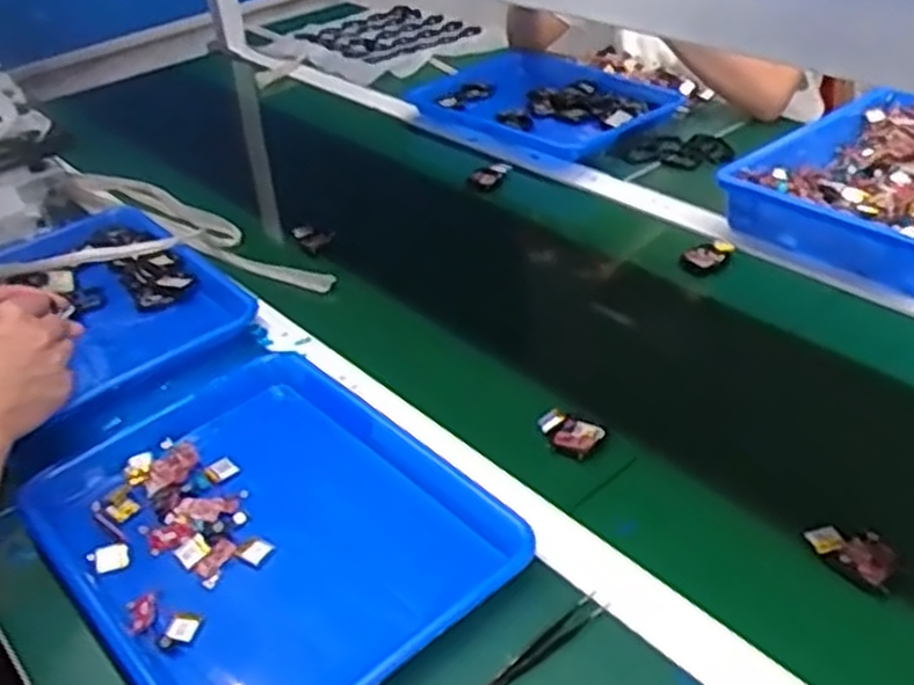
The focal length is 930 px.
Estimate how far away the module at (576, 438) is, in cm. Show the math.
Endpoints: (537, 423), (599, 447)
Actual span ~ 5.4 cm
Apparent span = sqrt((599 - 537)**2 + (447 - 423)**2) = 66 px
Depth = focal length * actual span / apparent span = 930 * 5.4 / 66 = 76.1 cm
